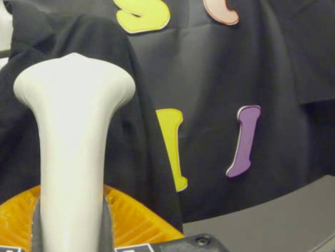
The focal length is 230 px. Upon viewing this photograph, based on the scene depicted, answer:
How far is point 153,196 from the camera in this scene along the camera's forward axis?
0.29m

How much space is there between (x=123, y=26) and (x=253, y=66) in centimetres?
52.3

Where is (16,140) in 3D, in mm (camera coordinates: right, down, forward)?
(-159, 23, 209)

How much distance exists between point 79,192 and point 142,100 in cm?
20.4

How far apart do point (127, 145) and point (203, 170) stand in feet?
1.92

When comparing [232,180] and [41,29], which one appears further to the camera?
[232,180]

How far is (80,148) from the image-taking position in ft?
0.37

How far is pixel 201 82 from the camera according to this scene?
0.77 metres

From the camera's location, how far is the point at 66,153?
110mm

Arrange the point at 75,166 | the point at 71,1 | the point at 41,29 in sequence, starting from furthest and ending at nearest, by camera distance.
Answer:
the point at 71,1
the point at 41,29
the point at 75,166

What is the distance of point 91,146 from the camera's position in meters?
0.12

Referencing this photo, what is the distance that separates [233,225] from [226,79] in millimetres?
547

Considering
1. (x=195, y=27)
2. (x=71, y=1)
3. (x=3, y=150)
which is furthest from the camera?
(x=195, y=27)

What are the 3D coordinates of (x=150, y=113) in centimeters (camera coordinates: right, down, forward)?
(-2.2, -1.9, 30.2)

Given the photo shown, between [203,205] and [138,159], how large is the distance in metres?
0.65

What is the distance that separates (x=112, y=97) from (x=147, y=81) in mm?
584

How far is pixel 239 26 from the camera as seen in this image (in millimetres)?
811

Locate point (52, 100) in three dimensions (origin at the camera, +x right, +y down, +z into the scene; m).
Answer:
(-0.066, -0.016, 0.119)

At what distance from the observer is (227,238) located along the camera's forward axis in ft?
1.39

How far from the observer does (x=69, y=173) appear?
107 millimetres

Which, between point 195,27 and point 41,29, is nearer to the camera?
point 41,29

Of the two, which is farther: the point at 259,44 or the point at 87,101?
the point at 259,44

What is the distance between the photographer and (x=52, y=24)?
9.65 inches
